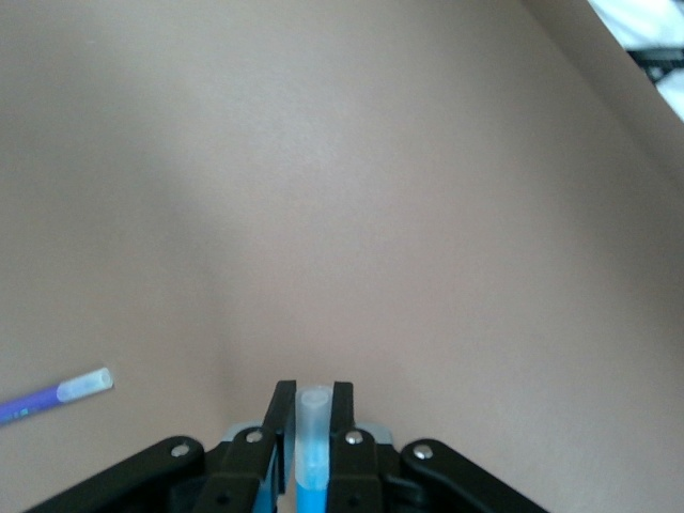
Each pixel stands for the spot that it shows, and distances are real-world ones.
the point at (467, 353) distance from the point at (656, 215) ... 7.5 inches
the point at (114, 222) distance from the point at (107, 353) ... 4.1 inches
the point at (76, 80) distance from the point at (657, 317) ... 20.1 inches
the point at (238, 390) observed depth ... 12.7 inches
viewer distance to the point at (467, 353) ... 12.7 inches
